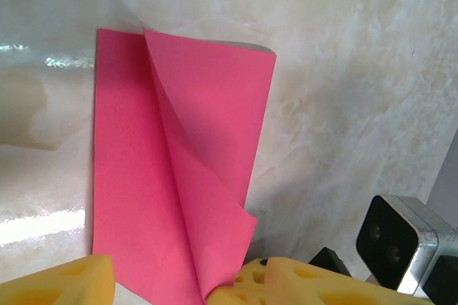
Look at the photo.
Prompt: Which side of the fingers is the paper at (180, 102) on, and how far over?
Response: 0.4 cm left

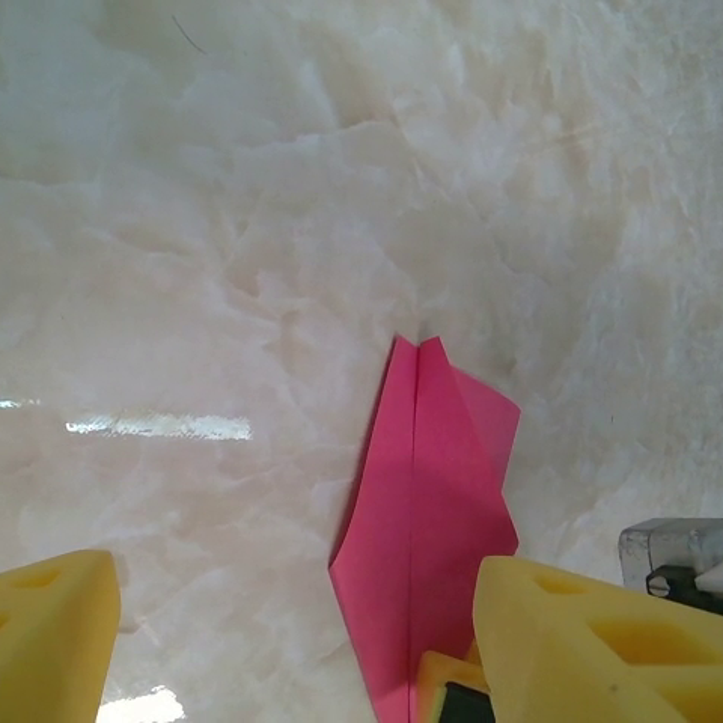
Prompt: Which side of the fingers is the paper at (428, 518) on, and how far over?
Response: 5.6 cm right

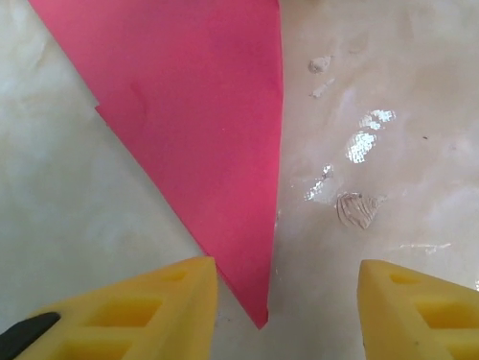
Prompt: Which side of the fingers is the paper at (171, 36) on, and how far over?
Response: 4.7 cm left

